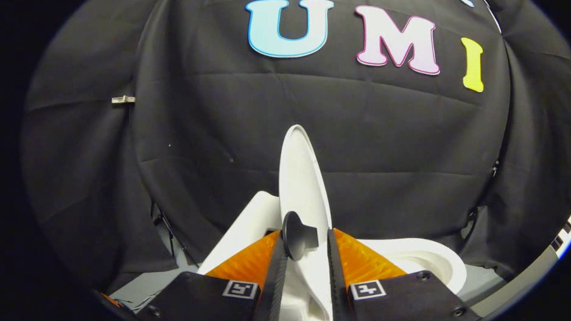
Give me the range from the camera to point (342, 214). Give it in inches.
31.8 inches
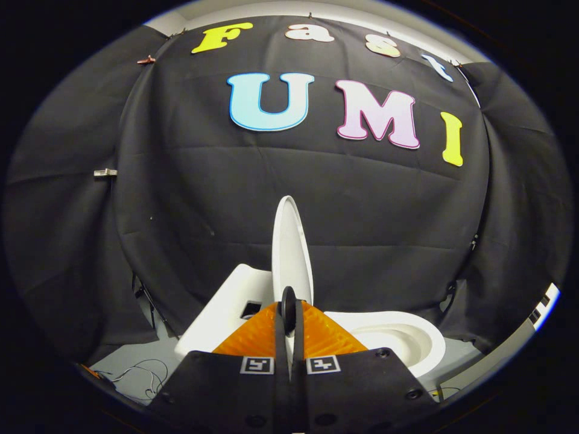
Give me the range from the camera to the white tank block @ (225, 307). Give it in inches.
13.0 inches
